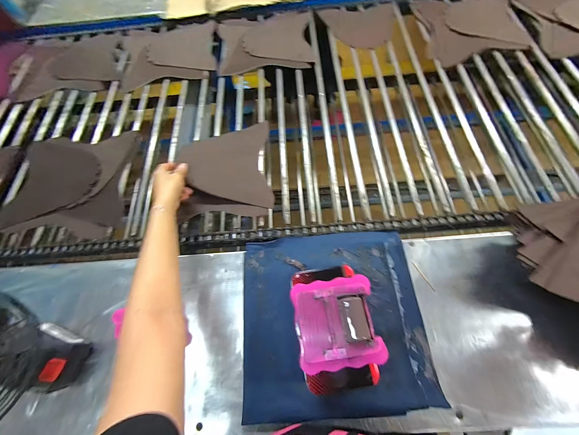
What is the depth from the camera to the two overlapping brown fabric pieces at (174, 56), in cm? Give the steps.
Edges: (122, 78), (216, 65)
Real size across the view ≈ 30.6 cm
Apparent size = sqrt((216 - 122)^2 + (78 - 65)^2) = 95 px
Focal length ≈ 250 px
Depth = focal length * real size / apparent size = 250 * 30.6 / 95 = 80.5 cm
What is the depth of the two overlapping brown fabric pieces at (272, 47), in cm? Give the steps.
Edges: (219, 67), (315, 57)
Real size across the view ≈ 30.9 cm
Apparent size = sqrt((315 - 219)^2 + (67 - 57)^2) = 97 px
Depth = focal length * real size / apparent size = 250 * 30.9 / 97 = 79.6 cm
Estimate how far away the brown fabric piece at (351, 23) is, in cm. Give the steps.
Edges: (320, 17), (393, 9)
Real size across the view ≈ 24.1 cm
Apparent size = sqrt((393 - 320)^2 + (17 - 9)^2) = 73 px
Depth = focal length * real size / apparent size = 250 * 24.1 / 73 = 82.5 cm
